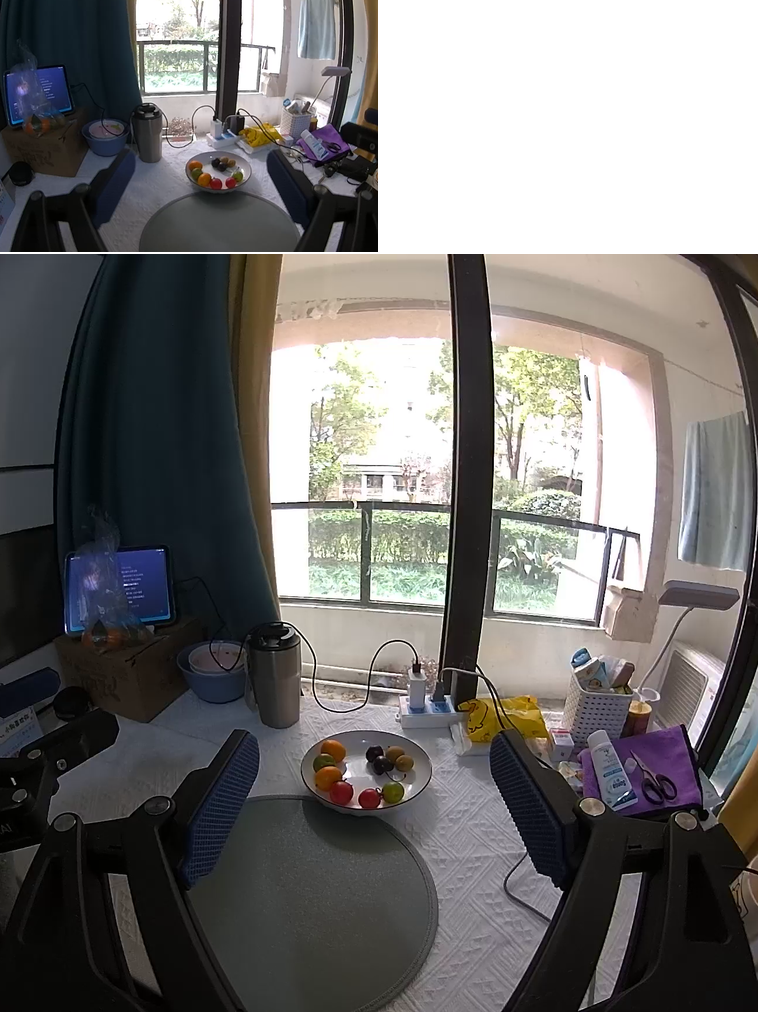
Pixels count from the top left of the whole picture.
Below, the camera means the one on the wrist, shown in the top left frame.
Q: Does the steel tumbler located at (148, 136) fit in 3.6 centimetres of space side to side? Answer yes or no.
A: no
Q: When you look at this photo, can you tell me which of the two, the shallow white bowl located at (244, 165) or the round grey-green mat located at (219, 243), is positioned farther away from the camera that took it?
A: Of the shallow white bowl located at (244, 165) and the round grey-green mat located at (219, 243), the one with the larger depth is the shallow white bowl.
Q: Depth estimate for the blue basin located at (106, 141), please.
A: The z-distance from the camera to the blue basin located at (106, 141) is 47.1 centimetres.
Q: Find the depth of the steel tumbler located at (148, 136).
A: The picture puts the steel tumbler located at (148, 136) at a depth of 48.7 centimetres.
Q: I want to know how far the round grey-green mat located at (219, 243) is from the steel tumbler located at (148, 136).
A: The straight-line distance between the round grey-green mat located at (219, 243) and the steel tumbler located at (148, 136) is 33.3 centimetres.
